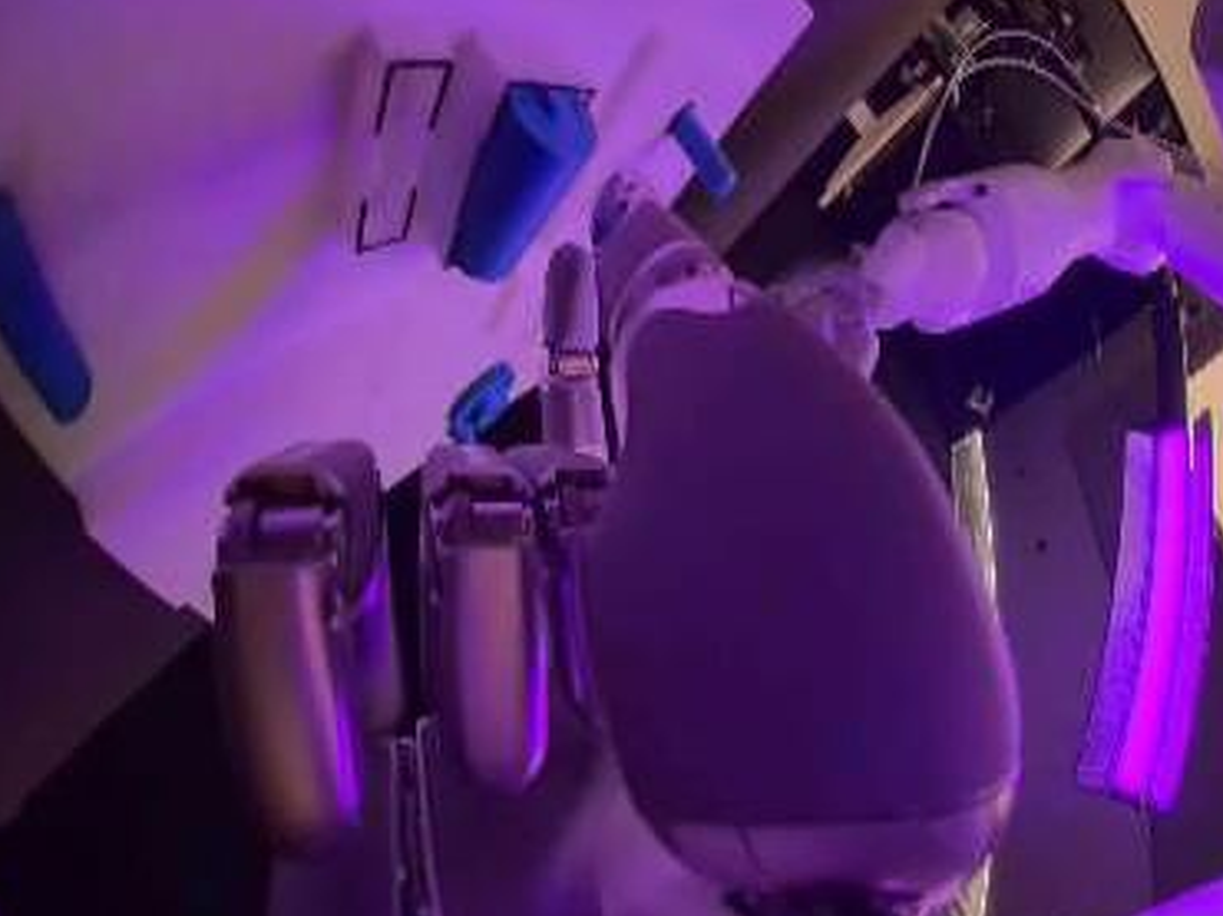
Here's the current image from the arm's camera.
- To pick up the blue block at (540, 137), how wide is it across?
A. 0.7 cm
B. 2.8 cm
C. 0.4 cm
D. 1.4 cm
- B
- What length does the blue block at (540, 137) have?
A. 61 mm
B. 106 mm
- A
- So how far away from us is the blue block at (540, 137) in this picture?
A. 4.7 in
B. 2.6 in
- A
